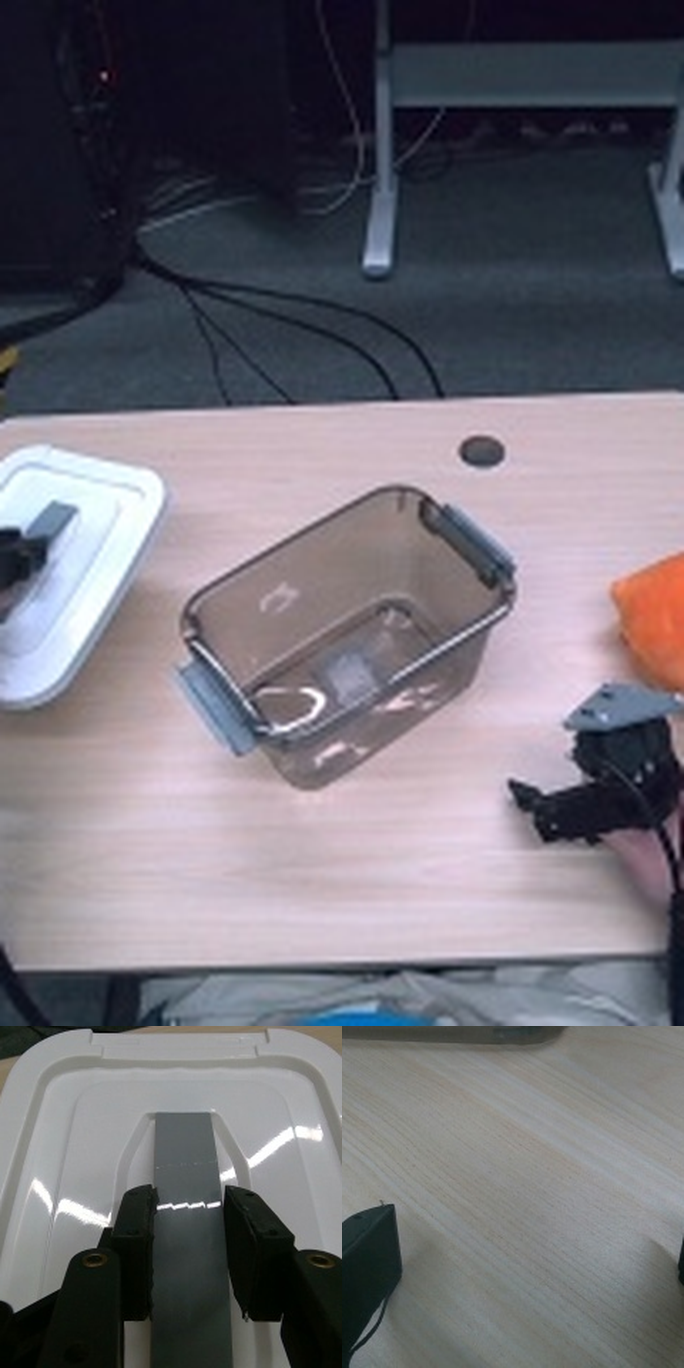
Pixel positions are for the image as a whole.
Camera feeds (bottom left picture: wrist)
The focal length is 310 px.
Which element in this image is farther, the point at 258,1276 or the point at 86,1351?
the point at 258,1276

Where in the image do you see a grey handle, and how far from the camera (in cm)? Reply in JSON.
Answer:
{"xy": [189, 1169], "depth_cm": 11.5}

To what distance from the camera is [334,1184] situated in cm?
14.6

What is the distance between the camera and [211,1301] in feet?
0.292

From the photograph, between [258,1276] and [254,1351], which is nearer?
[258,1276]

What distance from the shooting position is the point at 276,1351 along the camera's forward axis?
0.096 m

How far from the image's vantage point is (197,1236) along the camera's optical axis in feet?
0.323

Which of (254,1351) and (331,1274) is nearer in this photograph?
(331,1274)

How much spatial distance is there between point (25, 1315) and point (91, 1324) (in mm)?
20

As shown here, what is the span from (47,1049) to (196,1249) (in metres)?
0.146

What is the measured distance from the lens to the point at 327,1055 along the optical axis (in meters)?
0.175

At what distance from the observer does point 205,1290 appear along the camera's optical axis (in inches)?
3.56

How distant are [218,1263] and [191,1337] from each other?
0.90 inches

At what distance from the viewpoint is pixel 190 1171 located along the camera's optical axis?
4.49 inches

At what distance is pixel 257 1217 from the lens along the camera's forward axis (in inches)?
3.27

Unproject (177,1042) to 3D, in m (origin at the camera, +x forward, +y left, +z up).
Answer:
(0.177, -0.004, 0.088)

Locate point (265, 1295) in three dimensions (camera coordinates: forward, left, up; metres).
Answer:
(0.077, -0.023, -0.025)
